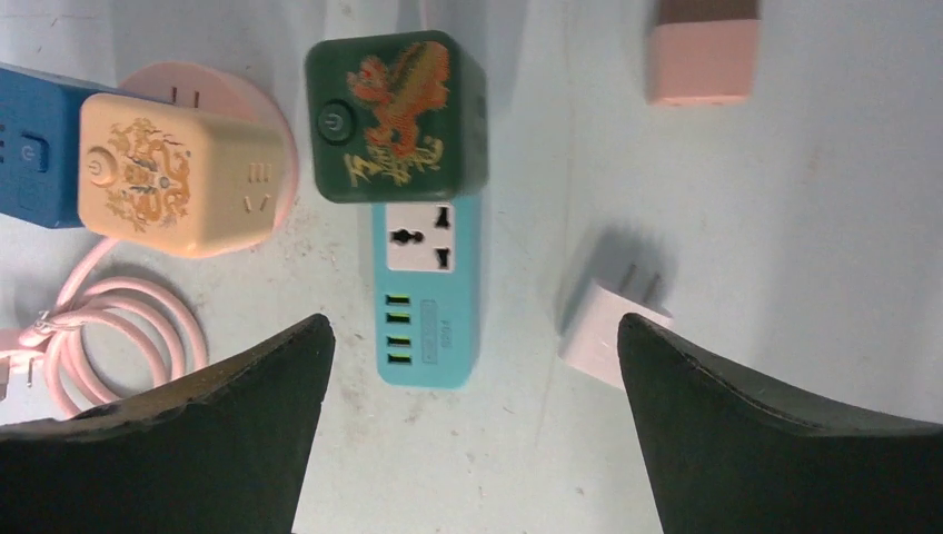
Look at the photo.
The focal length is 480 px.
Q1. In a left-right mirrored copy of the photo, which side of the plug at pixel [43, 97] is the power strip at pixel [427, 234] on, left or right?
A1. left

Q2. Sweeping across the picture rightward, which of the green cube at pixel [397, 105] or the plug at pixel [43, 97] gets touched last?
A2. the green cube

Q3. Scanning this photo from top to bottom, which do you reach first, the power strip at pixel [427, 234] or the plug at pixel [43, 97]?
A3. the plug

